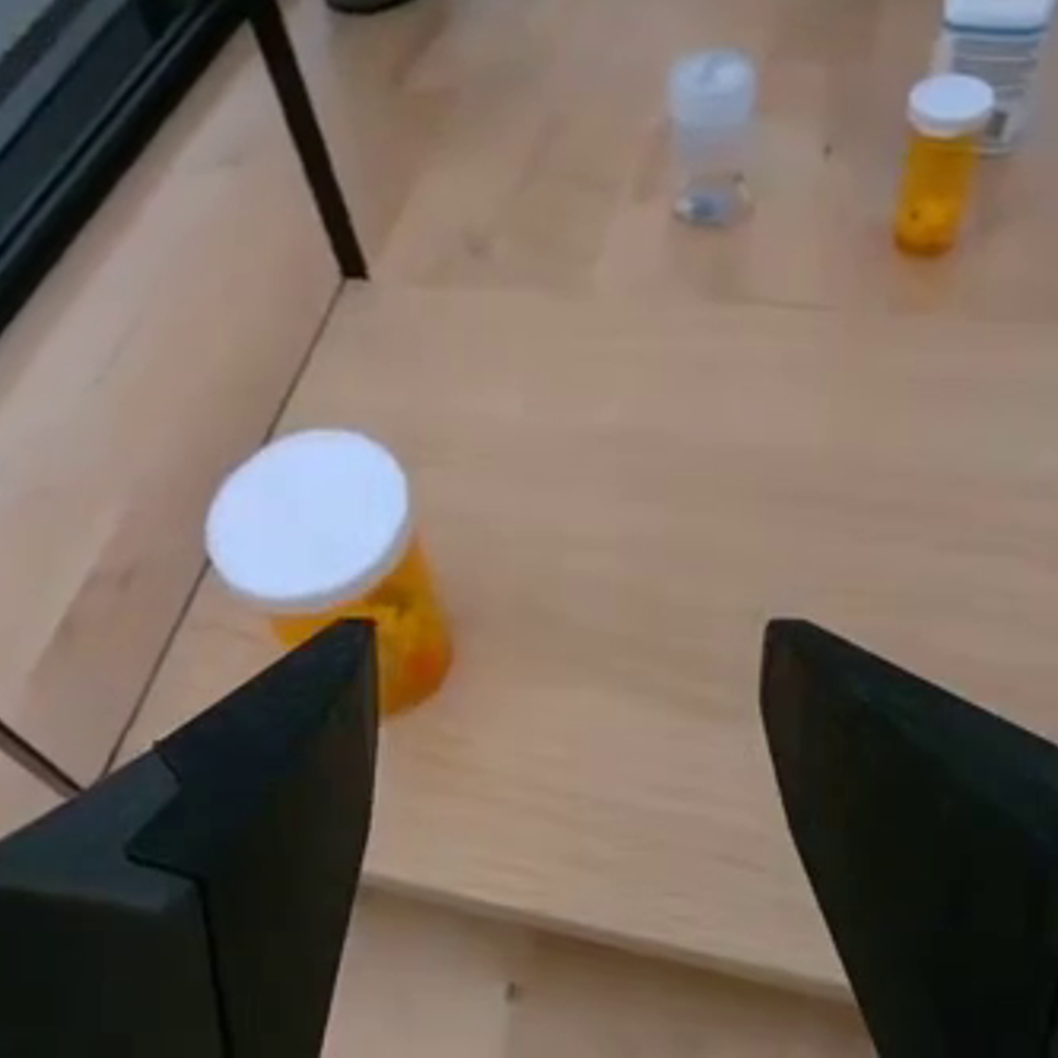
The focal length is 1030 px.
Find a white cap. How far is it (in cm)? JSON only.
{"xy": [306, 532], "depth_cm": 22.0}
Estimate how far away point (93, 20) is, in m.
0.230
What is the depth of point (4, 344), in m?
0.457
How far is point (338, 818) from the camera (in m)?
0.087
